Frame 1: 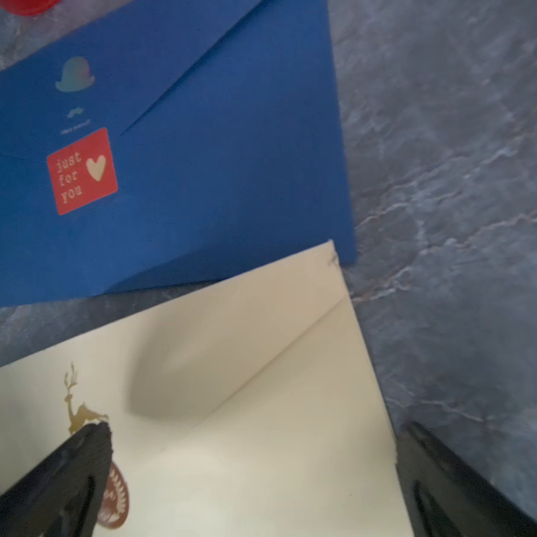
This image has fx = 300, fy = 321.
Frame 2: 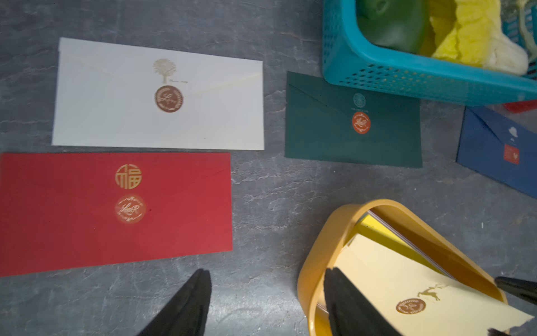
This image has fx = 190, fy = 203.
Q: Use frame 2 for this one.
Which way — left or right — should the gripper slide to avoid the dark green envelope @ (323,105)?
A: Left
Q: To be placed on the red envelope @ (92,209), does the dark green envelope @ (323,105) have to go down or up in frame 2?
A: Down
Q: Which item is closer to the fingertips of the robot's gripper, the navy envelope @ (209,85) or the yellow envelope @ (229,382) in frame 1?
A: The yellow envelope
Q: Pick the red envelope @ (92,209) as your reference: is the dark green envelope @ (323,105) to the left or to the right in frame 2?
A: Right
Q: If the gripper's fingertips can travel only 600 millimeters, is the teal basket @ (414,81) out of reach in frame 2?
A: Nope
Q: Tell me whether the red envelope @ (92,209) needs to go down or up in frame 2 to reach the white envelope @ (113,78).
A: Up
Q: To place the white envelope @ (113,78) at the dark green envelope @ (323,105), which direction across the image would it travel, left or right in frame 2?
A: Right
